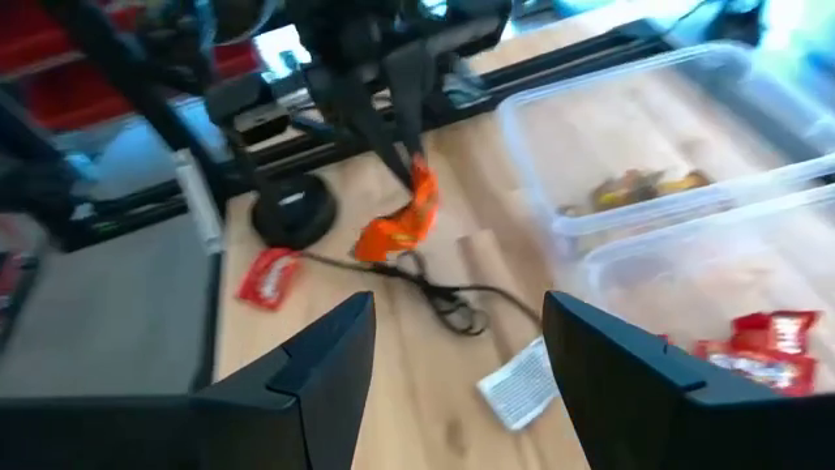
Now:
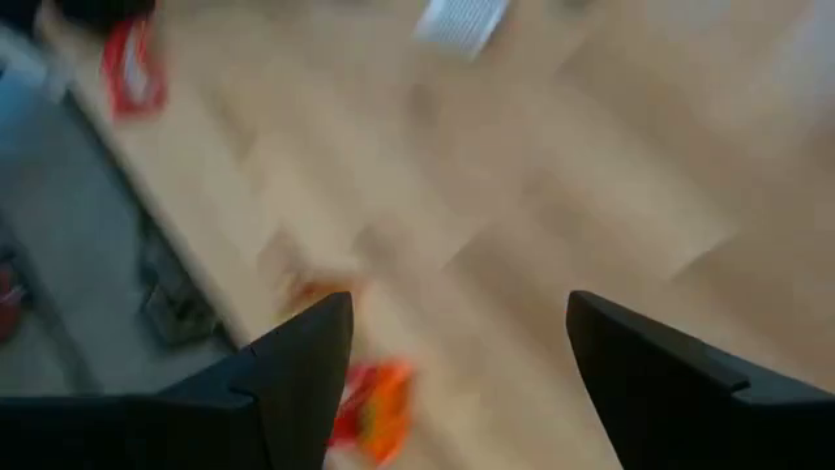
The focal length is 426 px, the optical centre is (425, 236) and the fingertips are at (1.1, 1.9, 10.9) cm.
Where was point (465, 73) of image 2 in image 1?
[501, 435]
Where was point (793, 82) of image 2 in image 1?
out of view
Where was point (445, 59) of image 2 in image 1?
[493, 415]
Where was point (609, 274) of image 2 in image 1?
out of view
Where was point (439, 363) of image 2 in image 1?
out of view
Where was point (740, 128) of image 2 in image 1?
out of view
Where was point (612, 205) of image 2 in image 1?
out of view
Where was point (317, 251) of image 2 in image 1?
out of view
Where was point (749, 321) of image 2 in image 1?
out of view
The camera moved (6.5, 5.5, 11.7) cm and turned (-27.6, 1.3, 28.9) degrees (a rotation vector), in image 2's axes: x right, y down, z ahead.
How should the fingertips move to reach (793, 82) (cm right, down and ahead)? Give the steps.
Match in image 1: out of view, so can't triangulate
Depth by eye ≈ 23.7 cm
Right of the camera ≈ 20.7 cm
Down from the camera ≈ -8.6 cm
Offset = (right, down, depth) - fingertips = (20.7, -8.6, 23.7) - (1.1, 1.9, 10.9) = (19.6, -10.5, 12.8) cm
Between the fingers? no
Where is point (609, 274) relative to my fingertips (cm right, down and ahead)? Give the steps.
Match in image 1: out of view, so can't triangulate
Depth by eye ≈ 26.7 cm
Right of the camera = (x - centre x) × depth / focal length = (609 - 425) × 26.7 / 426 = 11.5 cm
Down from the camera = (y - centre y) × depth / focal length = (274 - 236) × 26.7 / 426 = 2.4 cm
Offset = (right, down, depth) - fingertips = (11.5, 2.4, 26.7) - (1.1, 1.9, 10.9) = (10.4, 0.5, 15.8) cm
Between the fingers? no
